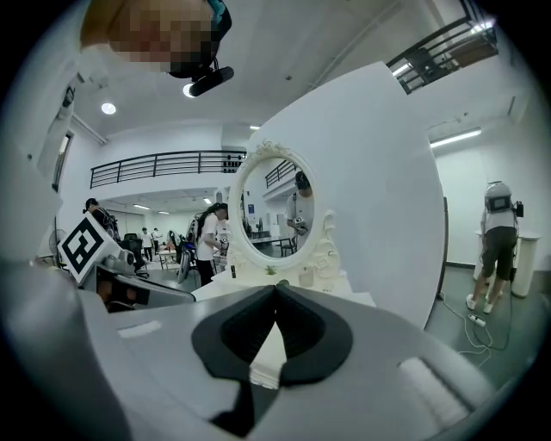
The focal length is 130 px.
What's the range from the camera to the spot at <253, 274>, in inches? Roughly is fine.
27 inches.
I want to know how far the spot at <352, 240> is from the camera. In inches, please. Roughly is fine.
29 inches.
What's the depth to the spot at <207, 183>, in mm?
3745 millimeters.
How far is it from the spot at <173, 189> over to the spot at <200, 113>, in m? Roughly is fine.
3.01 meters.
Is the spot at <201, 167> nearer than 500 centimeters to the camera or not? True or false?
True.
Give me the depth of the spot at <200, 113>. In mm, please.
3603 millimeters.
